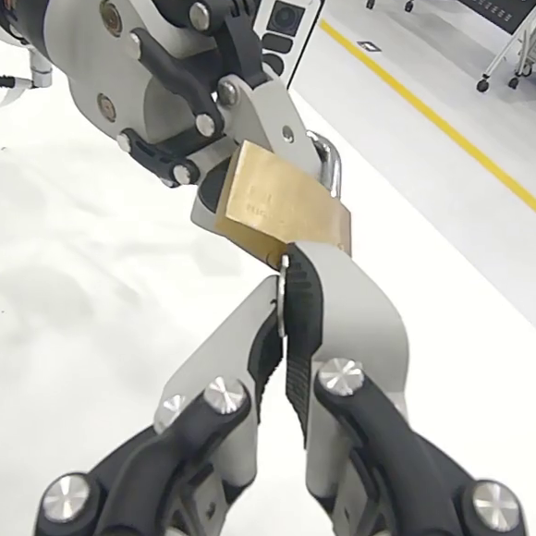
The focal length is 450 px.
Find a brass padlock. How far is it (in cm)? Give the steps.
Location: (271, 204)
Opposite edges: (258, 258), (309, 176)
Size in pixels = √((309 − 258)² + (258 − 176)²) = 97 px
Physical size ≈ 3.3 cm
Distance = focal length × physical size ÷ size in pixels = 450 × 3.3 ÷ 97 = 15.3 cm
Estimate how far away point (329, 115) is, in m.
2.017
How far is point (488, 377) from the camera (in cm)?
35.0
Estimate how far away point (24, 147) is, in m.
0.404
